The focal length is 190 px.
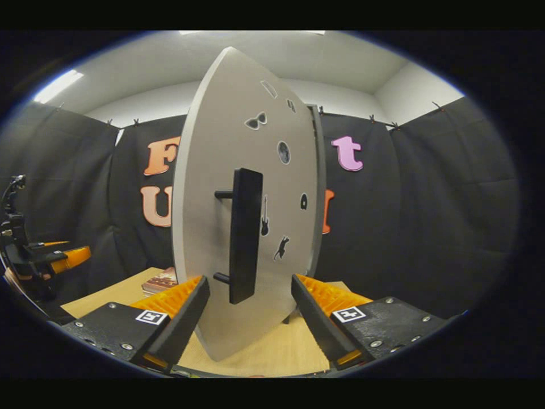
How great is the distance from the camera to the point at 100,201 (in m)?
0.825

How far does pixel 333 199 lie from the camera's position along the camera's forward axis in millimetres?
1050

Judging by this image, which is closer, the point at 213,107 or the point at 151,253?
the point at 213,107

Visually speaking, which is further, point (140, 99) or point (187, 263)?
point (140, 99)

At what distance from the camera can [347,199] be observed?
104.9cm

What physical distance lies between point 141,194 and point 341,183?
4.216 feet

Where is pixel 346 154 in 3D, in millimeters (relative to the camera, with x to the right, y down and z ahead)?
(488, -361, 1062)

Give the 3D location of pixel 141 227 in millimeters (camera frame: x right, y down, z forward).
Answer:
(-859, 171, 956)

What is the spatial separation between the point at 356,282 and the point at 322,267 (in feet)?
0.980

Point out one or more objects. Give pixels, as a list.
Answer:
- pale grey cabinet door [246,228]

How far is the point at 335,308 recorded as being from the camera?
0.089 meters

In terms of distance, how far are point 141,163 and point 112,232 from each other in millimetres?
620

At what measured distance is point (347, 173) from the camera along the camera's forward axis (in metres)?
1.056

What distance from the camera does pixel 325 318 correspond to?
7.9 cm

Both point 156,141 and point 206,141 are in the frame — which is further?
point 156,141

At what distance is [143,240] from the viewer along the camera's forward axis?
96.4 centimetres

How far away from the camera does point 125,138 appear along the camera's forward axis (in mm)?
932

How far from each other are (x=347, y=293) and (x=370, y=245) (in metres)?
1.128
